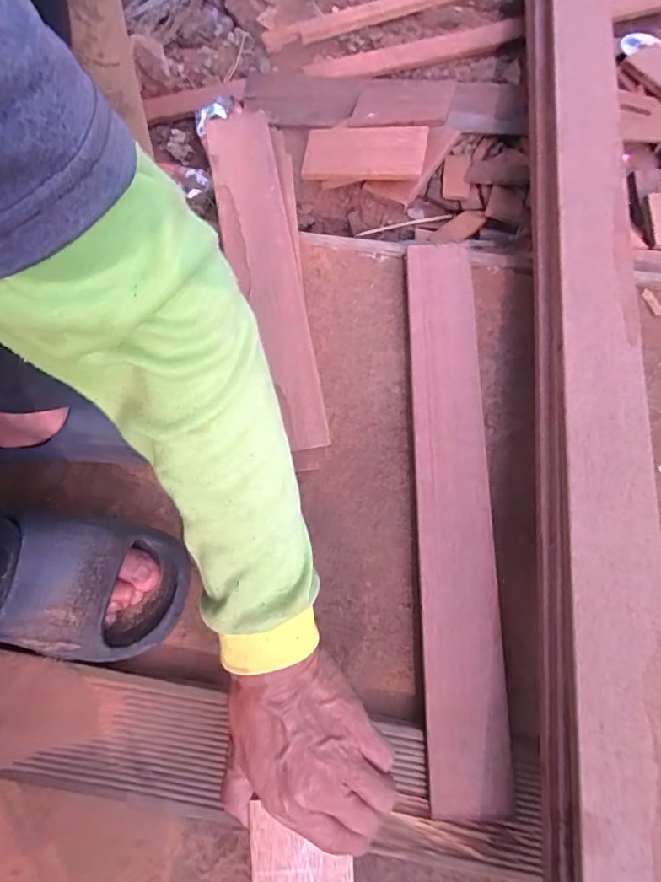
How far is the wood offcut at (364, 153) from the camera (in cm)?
57.8
